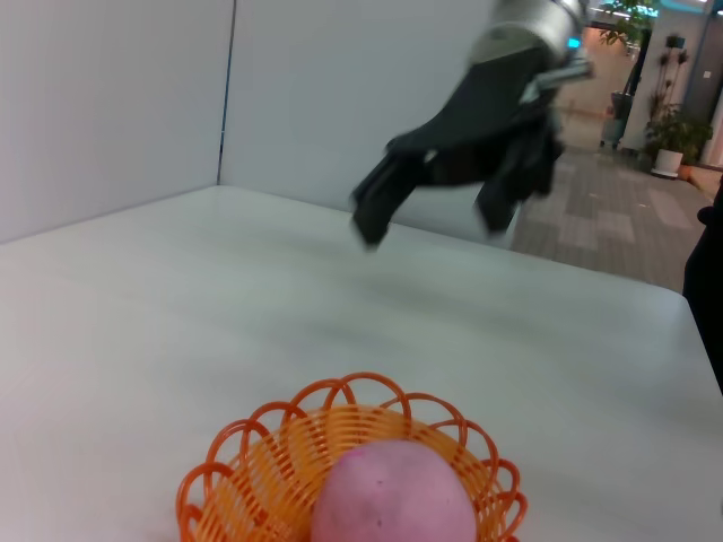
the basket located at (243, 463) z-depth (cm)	30
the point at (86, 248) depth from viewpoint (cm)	62
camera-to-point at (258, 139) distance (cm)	89
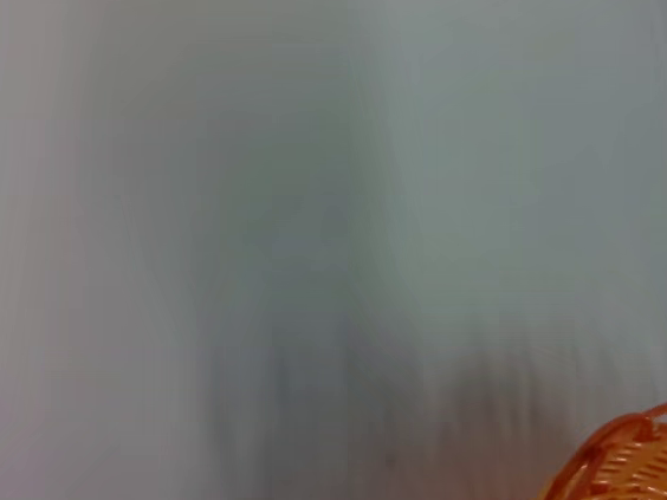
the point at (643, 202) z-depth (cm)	40
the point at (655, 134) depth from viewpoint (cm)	43
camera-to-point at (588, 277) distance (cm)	35
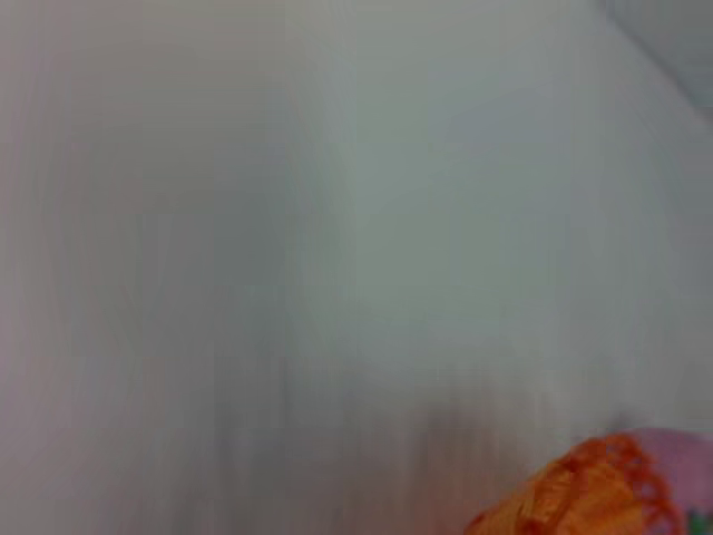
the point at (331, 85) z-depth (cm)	29
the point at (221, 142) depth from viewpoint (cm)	26
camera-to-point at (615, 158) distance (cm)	49
